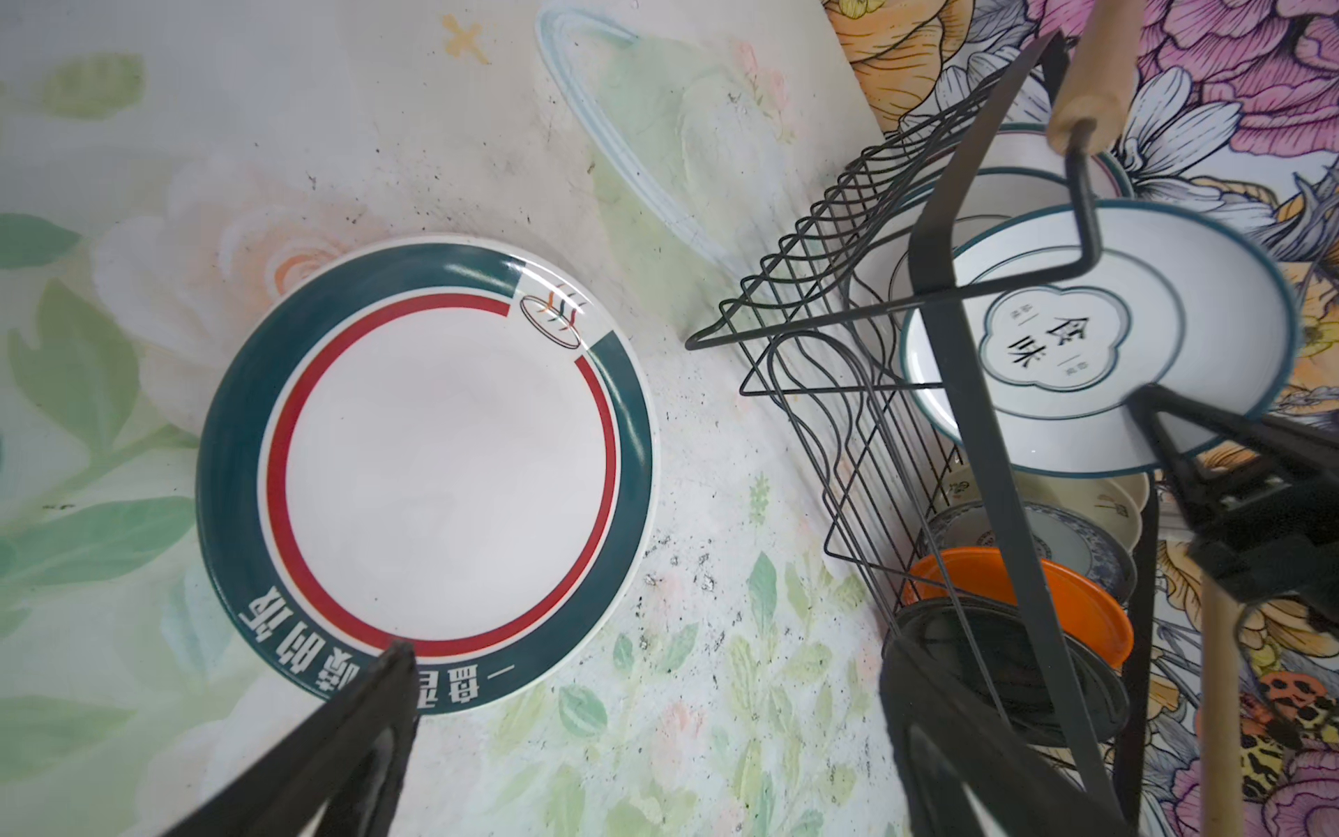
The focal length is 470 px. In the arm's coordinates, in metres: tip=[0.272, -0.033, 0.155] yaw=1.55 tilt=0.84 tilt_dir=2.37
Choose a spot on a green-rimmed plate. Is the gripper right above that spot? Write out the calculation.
Green-rimmed plate: at (425, 492)
Going straight down, the gripper lands at: (450, 560)
Gap right in the picture ≈ -0.012 m
Gap up in the picture ≈ 0.028 m
Picture right, in the arm's axes = (cos(yaw), sin(yaw)) = (cos(1.55), sin(1.55)) = (0.021, 1.000)
Picture up, in the arm's axes = (-sin(yaw), cos(yaw)) = (-1.000, 0.021)
Move = gap right × picture right + gap up × picture up = -0.012 × (0.021, 1.000) + 0.028 × (-1.000, 0.021) = (-0.028, -0.011) m
Goal = tip + move = (0.272, -0.033) + (-0.028, -0.011) = (0.244, -0.044) m
Length of the move = √((-0.028)² + (-0.011)²) = 0.030 m
Lined up (within 0.02 m)? 0.030 ≥ 0.02, so no
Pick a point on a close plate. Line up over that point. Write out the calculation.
Close plate: at (1151, 321)
Going straight down, the gripper lands at: (450, 560)
Gap right in the picture ≈ 0.338 m
Gap up in the picture ≈ 0.113 m
Picture right, in the arm's axes = (cos(yaw), sin(yaw)) = (cos(1.55), sin(1.55)) = (0.021, 1.000)
Picture up, in the arm's axes = (-sin(yaw), cos(yaw)) = (-1.000, 0.021)
Move = gap right × picture right + gap up × picture up = 0.338 × (0.021, 1.000) + 0.113 × (-1.000, 0.021) = (-0.106, 0.340) m
Goal = tip + move = (0.272, -0.033) + (-0.106, 0.340) = (0.166, 0.307) m
Length of the move = √((-0.106)² + 0.340²) = 0.356 m
Already lined up (within 0.02 m)? 0.356 ≥ 0.02, so no
